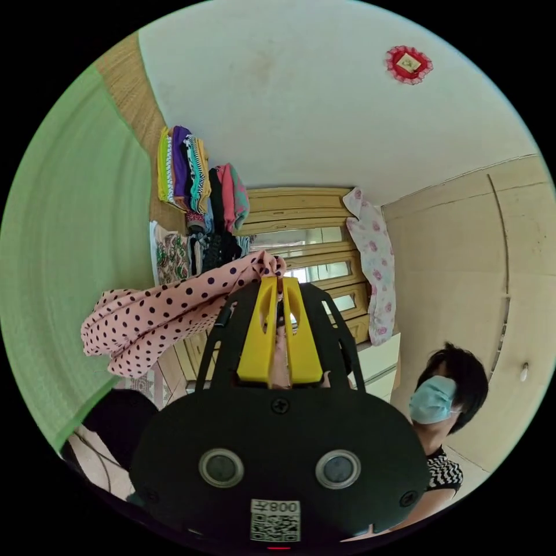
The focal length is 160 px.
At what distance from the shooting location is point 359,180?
61.83 inches

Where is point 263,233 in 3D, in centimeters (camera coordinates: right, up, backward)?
(-18.5, 52.2, -162.7)

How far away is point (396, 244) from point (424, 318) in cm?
138.0

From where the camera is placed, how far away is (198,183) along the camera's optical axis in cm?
66.3

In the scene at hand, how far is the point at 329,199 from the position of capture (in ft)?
5.599

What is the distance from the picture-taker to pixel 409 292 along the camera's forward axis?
91.62 inches

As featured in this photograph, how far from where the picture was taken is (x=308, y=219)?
1684mm

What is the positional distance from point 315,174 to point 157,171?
1445mm

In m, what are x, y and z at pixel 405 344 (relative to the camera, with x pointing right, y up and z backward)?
(2.367, -1.156, -2.432)

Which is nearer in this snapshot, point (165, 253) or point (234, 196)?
point (165, 253)

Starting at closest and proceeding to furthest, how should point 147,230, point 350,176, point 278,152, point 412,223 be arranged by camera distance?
1. point 147,230
2. point 278,152
3. point 350,176
4. point 412,223

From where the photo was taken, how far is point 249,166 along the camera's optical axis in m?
1.195

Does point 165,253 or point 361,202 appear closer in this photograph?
point 165,253

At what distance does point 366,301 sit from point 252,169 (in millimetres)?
1937

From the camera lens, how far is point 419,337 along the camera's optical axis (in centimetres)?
213.9

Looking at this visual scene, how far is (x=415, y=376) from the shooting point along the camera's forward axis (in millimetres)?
2159

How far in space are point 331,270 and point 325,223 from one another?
0.534m

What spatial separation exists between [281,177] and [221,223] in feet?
2.770

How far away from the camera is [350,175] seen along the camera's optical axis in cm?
146.8

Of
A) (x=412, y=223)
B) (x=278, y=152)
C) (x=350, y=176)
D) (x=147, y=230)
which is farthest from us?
(x=412, y=223)

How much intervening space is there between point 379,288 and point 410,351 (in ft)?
6.055

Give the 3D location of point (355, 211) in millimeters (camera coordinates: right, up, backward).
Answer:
(867, 851, -1686)

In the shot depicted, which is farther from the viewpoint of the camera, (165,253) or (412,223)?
(412,223)
